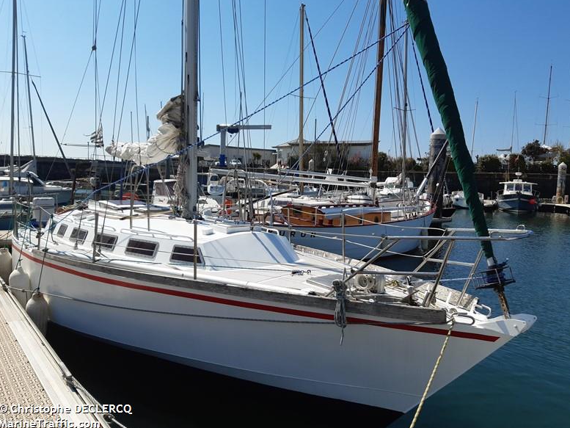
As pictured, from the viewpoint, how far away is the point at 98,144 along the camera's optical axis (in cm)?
1344

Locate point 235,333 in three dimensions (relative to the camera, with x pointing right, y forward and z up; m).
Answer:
(-0.76, 6.63, -1.82)

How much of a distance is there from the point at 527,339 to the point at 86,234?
1096cm

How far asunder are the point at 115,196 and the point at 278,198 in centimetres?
866

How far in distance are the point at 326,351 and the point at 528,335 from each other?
7832 millimetres

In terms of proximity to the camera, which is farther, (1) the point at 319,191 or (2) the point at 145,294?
(1) the point at 319,191

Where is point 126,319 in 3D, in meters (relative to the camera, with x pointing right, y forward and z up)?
(-2.77, 7.63, -1.85)

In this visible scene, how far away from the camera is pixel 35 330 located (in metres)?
8.02

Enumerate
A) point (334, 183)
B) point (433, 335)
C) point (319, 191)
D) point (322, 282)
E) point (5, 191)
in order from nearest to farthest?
point (433, 335), point (322, 282), point (334, 183), point (319, 191), point (5, 191)

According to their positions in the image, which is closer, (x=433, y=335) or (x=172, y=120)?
(x=433, y=335)

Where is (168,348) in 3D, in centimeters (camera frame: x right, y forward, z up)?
(-195, 730, -225)

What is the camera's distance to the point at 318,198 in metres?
22.6

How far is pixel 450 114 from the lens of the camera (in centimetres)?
562

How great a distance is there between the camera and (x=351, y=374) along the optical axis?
6.21 meters

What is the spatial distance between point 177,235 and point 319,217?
1095cm

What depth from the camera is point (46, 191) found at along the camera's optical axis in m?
33.9

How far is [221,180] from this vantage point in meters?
21.1

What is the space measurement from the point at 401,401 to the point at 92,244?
19.8 feet

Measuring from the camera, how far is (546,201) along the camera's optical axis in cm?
5174

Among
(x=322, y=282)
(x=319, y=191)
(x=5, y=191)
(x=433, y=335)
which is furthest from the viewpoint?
(x=5, y=191)

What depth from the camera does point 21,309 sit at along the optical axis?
9.11 meters

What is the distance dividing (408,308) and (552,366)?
6.25 meters

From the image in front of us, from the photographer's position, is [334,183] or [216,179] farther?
[216,179]
